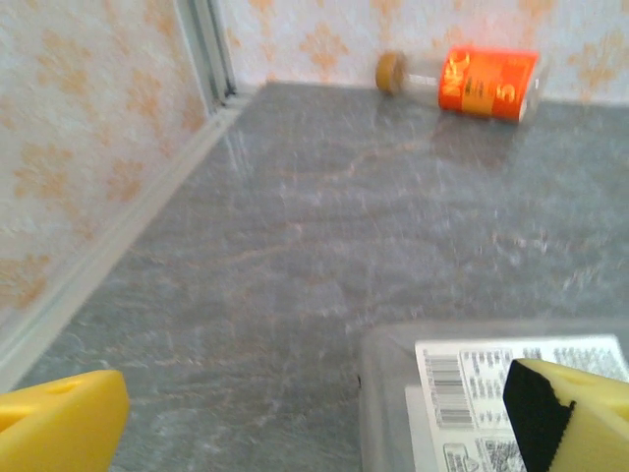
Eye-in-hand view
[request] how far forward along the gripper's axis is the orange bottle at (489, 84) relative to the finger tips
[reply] 301 millimetres
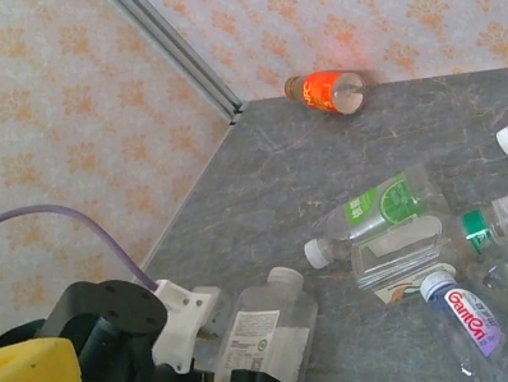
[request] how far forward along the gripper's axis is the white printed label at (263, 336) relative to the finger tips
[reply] 301 millimetres
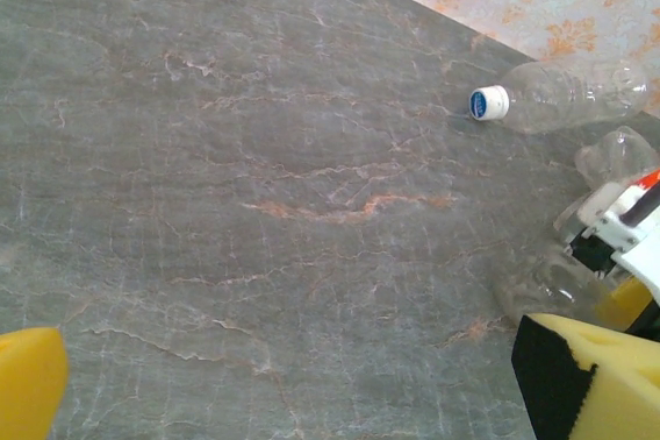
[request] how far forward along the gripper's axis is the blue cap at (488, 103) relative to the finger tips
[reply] 328 millimetres
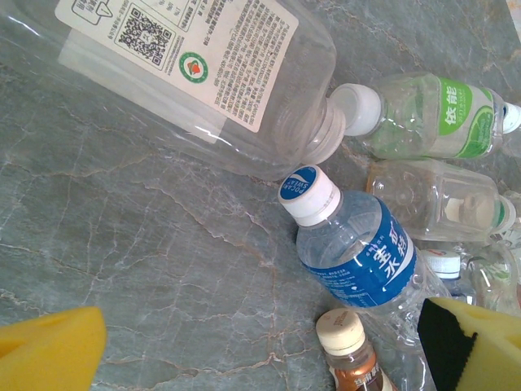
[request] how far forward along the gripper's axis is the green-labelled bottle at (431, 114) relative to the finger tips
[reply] 144 millimetres
